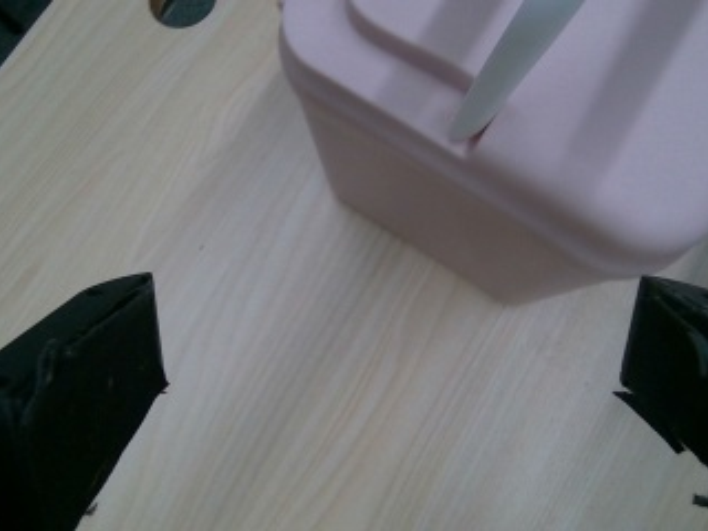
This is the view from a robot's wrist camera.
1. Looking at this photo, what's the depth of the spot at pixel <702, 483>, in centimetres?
I'd estimate 25.8cm.
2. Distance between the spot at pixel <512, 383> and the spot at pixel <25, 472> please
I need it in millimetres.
Best guess: 253mm.
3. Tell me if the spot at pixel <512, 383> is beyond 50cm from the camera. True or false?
False
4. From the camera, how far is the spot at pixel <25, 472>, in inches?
It's about 2.2in away.
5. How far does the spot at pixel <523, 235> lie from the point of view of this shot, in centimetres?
It's about 15.8cm away.
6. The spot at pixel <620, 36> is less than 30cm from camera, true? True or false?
True
